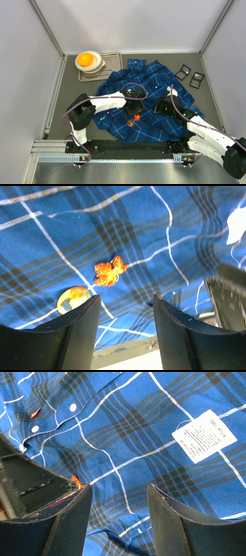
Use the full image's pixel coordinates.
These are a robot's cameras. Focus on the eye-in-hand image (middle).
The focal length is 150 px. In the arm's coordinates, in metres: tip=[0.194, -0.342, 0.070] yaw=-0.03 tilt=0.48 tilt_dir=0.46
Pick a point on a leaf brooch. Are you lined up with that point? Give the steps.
Leaf brooch: pixel (110, 271)
Spot straight below the gripper: (109, 271)
Gap right in the picture ~ 0.001 m
Gap up in the picture ~ -0.001 m
Picture right, in the arm's axes = (cos(yaw), sin(yaw)) = (cos(-0.03), sin(-0.03)) = (1.000, -0.030)
Picture up, in the arm's axes = (-sin(yaw), cos(yaw)) = (0.030, 1.000)
Move = gap right * picture right + gap up * picture up = 0.001 * (1.000, -0.030) + (-0.001) * (0.030, 1.000) = (0.001, -0.001) m
Target = tip + move = (0.194, -0.342) + (0.001, -0.001) = (0.195, -0.343) m
Length of the move = sqrt(0.001**2 + (-0.001)**2) = 0.001 m
Lined up (within 0.02 m)? 0.001 < 0.02, so yes
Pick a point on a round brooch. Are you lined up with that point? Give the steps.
Round brooch: pixel (73, 298)
Spot straight below the gripper: (109, 271)
Gap right in the picture ~ -0.050 m
Gap up in the picture ~ -0.027 m
Picture right, in the arm's axes = (cos(yaw), sin(yaw)) = (cos(-0.03), sin(-0.03)) = (1.000, -0.030)
Picture up, in the arm's axes = (-sin(yaw), cos(yaw)) = (0.030, 1.000)
Move = gap right * picture right + gap up * picture up = -0.050 * (1.000, -0.030) + (-0.027) * (0.030, 1.000) = (-0.051, -0.025) m
Target = tip + move = (0.194, -0.342) + (-0.051, -0.025) = (0.143, -0.367) m
Length of the move = sqrt((-0.051)**2 + (-0.025)**2) = 0.057 m
Lined up (within 0.02 m)? 0.057 >= 0.02, so no
